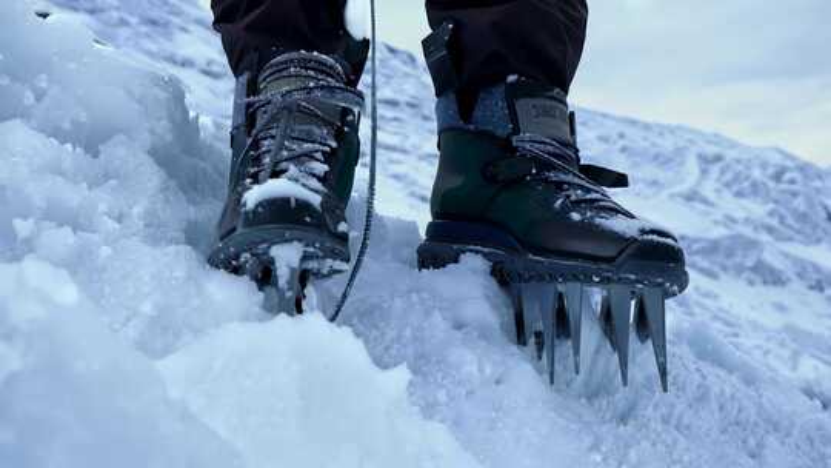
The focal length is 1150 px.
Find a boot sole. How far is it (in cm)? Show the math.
Position in the image: (542, 265)
Edges: (422, 244), (687, 284)
Apparent span = sqrt((687 - 422)^2 + (284 - 244)^2) = 268 px
Physical span ≈ 26.5 cm
Distance from the camera = focal length * physical span / apparent span = 1150 * 26.5 / 268 = 113.7 cm
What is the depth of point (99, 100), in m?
1.107
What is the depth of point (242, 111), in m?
1.179
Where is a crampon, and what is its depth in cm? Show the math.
Position in the image: (567, 296)
Edges: (422, 247), (665, 327)
Apparent span = sqrt((665 - 422)^2 + (327 - 247)^2) = 256 px
Physical span ≈ 24.5 cm
Distance from the camera = focal length * physical span / apparent span = 1150 * 24.5 / 256 = 110.1 cm
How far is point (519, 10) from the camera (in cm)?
119.9
